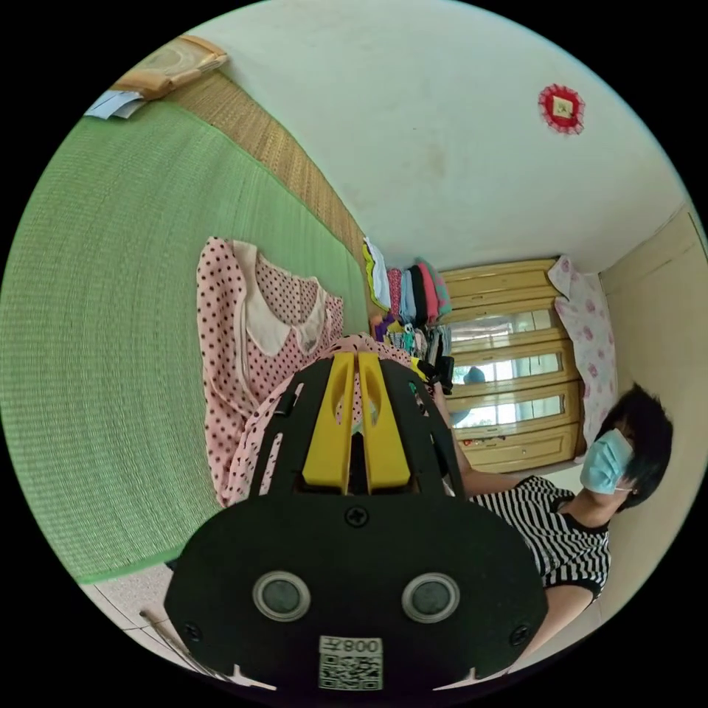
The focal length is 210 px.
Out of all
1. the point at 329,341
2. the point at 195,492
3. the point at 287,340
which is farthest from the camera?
the point at 329,341

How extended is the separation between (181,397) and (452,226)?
55.32 inches

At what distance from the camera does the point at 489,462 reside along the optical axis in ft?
4.771

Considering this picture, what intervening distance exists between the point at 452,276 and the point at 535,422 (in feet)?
4.713

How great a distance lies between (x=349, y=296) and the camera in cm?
76.3

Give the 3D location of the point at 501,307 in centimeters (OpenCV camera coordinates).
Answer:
(116.5, -42.8, 141.4)

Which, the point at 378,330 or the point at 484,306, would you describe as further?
the point at 484,306

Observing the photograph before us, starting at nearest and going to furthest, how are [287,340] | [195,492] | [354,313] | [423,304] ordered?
[195,492] → [287,340] → [354,313] → [423,304]

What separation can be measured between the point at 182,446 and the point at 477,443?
1878mm

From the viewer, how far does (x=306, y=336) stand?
46.2 cm

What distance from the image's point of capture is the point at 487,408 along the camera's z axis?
4.873ft

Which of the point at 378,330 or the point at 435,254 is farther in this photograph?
the point at 435,254

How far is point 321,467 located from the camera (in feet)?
0.215

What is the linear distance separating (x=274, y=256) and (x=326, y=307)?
207 millimetres

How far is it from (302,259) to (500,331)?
161.6 centimetres

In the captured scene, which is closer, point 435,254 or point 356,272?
point 356,272

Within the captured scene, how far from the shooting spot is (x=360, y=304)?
863 millimetres

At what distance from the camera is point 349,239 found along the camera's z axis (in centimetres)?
82.6

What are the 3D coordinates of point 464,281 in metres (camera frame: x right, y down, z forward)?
(0.891, -0.659, 1.521)

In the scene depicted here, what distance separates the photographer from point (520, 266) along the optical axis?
52.77 inches

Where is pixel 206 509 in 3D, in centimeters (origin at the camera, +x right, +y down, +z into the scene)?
(-19.7, 19.4, 18.5)

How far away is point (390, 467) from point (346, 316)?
2.236 feet

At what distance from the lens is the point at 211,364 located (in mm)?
242
